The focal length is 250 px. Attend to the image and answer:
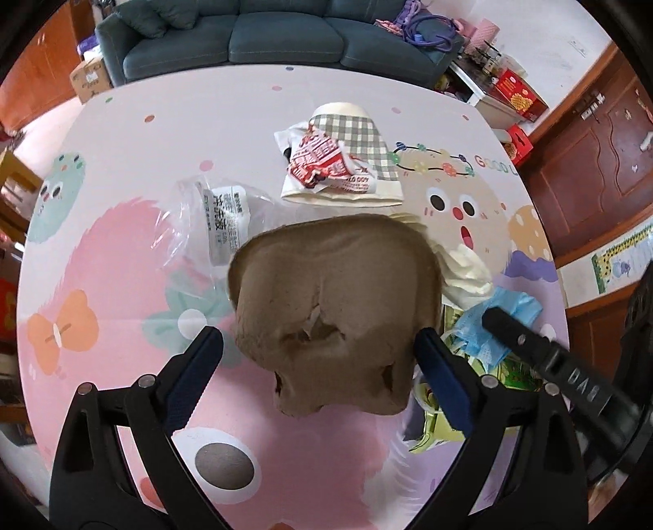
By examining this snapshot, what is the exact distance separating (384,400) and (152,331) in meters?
0.14

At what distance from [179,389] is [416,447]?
0.16m

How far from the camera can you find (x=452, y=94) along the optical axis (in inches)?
48.14

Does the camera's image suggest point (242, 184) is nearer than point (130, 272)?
No

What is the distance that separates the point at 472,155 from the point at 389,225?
0.858 ft

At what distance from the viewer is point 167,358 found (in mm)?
122

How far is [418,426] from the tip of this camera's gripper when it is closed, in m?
0.11

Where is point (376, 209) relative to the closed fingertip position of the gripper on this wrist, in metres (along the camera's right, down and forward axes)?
(0.044, -0.072, 0.056)

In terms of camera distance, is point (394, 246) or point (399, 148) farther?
point (399, 148)

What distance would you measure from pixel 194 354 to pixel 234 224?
0.237 feet

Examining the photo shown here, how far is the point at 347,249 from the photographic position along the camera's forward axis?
3.21 inches

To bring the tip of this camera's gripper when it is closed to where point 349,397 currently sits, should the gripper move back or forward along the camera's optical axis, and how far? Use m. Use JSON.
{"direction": "back", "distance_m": 0.052}

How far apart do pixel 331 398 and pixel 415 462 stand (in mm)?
124

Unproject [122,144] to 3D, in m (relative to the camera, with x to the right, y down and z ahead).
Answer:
(-0.183, -0.105, 0.162)

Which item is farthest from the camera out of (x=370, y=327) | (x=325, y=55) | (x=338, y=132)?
(x=325, y=55)

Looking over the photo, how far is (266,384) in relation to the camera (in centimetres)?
13.1

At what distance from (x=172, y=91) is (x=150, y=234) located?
179 millimetres

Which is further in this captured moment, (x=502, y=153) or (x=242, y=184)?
(x=502, y=153)

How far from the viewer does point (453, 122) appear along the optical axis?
0.27 meters

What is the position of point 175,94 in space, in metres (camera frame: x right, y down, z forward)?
(-0.154, -0.174, 0.193)

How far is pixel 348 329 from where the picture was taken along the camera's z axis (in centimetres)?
7.1

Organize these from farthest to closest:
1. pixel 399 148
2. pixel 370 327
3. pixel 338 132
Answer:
pixel 399 148
pixel 338 132
pixel 370 327

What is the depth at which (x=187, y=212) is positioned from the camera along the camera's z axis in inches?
4.27

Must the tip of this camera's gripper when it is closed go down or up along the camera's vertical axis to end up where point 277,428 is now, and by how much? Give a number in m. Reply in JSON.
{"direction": "down", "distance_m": 0.066}

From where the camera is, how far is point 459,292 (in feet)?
0.34

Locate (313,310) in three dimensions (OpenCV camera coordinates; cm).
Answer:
(-0.2, 1.6, 7.6)

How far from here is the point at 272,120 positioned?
0.655 feet
